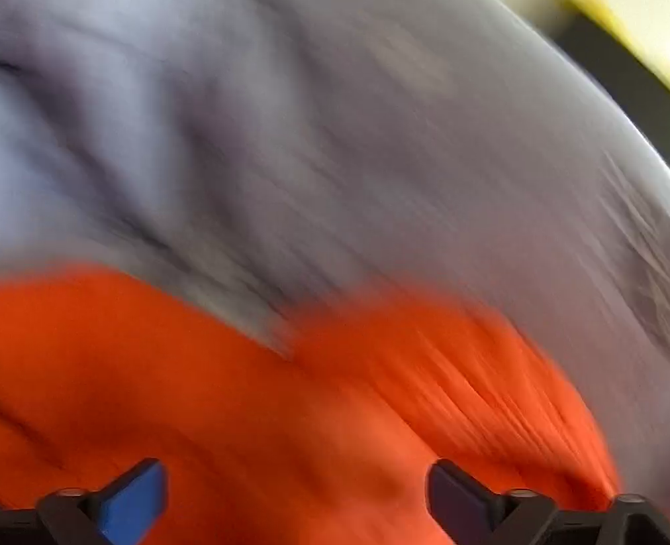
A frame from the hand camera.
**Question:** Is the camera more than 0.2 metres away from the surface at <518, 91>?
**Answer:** yep

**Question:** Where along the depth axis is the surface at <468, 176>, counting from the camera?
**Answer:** ~0.279 metres

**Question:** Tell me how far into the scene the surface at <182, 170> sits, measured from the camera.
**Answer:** ~0.288 metres

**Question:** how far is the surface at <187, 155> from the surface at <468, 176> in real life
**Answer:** ~0.163 metres

